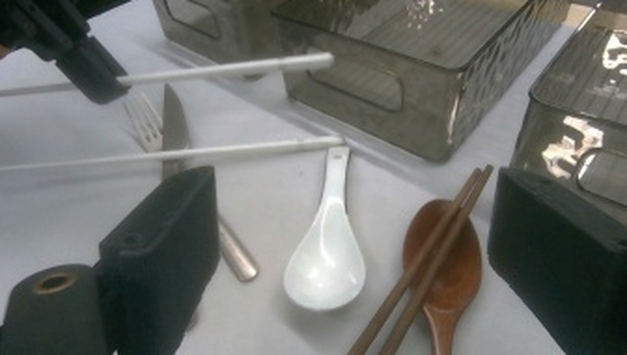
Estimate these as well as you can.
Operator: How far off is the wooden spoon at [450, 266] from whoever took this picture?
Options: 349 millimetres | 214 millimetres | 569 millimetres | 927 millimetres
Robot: 214 millimetres
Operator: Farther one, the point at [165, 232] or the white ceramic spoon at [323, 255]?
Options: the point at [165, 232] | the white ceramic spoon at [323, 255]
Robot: the white ceramic spoon at [323, 255]
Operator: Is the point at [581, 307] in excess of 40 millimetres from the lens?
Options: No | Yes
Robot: Yes
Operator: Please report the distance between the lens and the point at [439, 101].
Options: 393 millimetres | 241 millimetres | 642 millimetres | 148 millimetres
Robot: 241 millimetres
